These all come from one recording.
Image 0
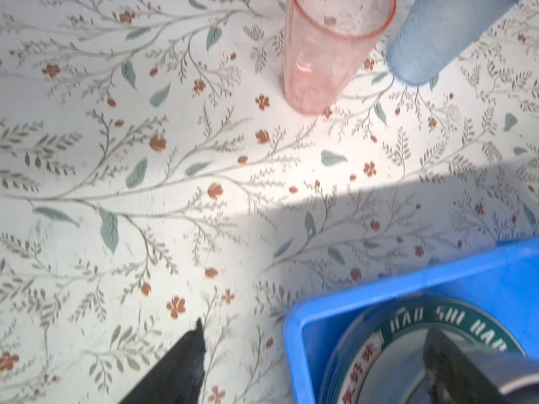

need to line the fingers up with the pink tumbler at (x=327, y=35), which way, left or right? Right
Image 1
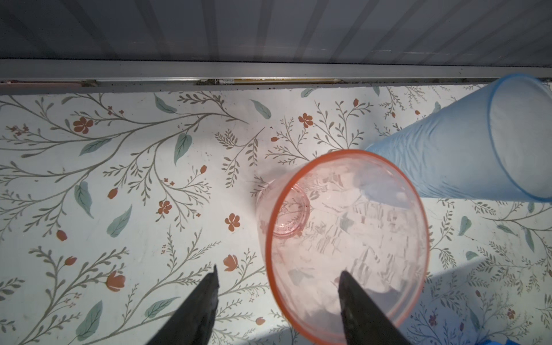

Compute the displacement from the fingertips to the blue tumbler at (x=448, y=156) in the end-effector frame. Right: 12.9 centimetres; up: 3.4 centimetres; forward: 7.1 centimetres
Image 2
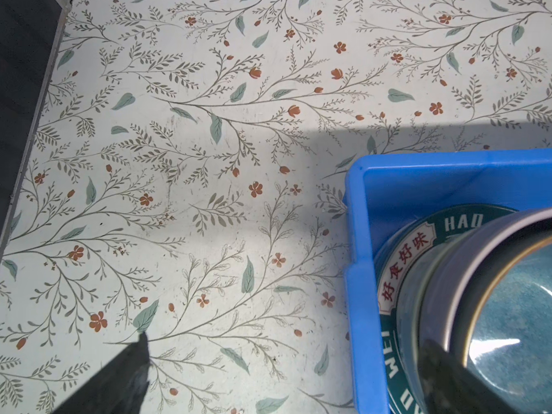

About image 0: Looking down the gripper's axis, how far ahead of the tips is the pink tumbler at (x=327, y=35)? Approx. 16.8 centimetres
